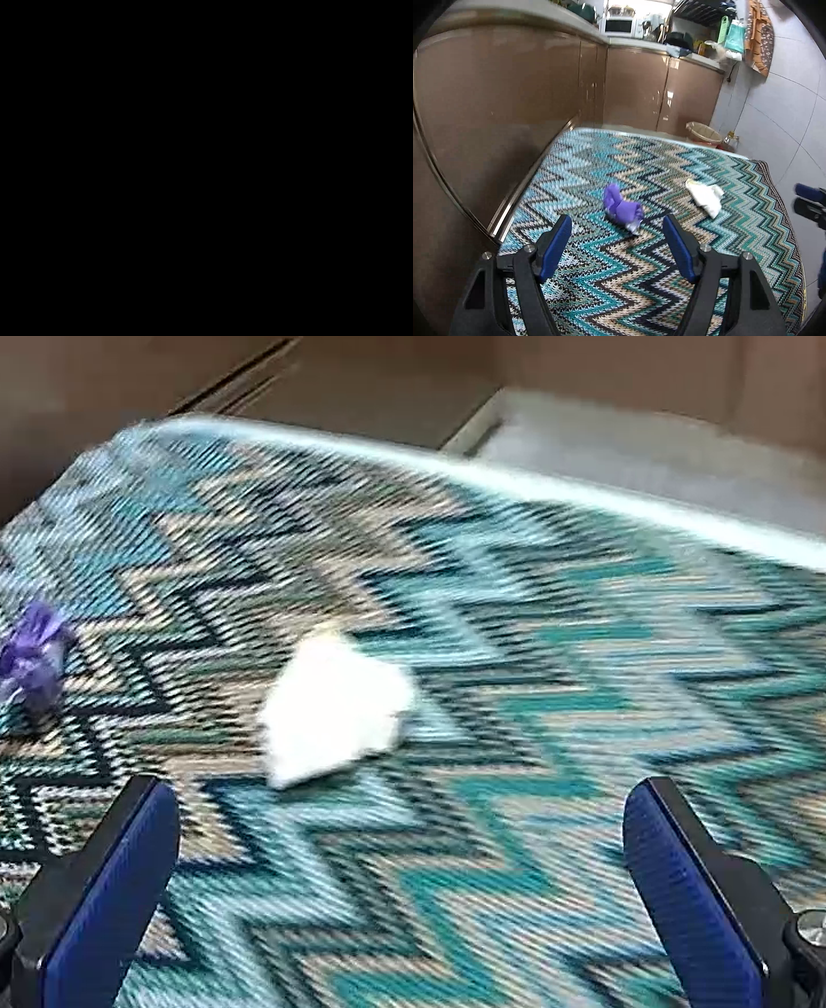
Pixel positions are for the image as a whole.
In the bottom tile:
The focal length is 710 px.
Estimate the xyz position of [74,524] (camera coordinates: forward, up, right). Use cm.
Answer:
(40.2, 9.0, -21.4)

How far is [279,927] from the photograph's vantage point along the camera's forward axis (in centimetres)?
23.0

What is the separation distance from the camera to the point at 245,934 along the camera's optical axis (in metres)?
0.228

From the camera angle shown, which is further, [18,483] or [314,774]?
[18,483]

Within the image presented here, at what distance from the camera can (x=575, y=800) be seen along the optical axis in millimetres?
255

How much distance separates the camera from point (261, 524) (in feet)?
1.255

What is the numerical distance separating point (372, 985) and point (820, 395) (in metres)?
1.189

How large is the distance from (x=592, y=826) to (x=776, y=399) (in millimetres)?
1103

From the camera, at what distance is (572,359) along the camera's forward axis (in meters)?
1.183

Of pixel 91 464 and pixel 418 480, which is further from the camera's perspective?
pixel 91 464

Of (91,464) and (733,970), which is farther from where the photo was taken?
(91,464)

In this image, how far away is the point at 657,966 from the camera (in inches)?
8.20

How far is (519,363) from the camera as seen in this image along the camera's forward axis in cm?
123.9

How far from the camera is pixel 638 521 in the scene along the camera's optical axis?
0.346 meters

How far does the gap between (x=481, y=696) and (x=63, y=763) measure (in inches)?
7.23

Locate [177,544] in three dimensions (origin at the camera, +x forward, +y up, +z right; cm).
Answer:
(37.7, 6.9, -13.2)

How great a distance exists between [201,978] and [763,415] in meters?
1.229
